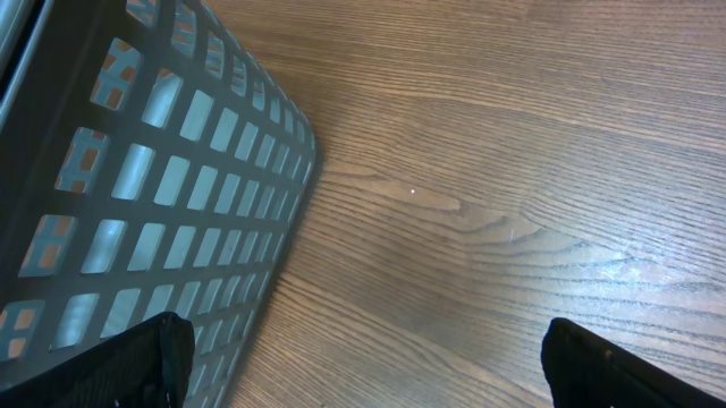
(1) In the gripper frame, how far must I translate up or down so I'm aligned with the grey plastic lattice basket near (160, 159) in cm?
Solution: 1.4 centimetres up
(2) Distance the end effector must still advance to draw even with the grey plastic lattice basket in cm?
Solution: 9.8 centimetres
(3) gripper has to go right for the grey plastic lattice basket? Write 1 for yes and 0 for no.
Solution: 0
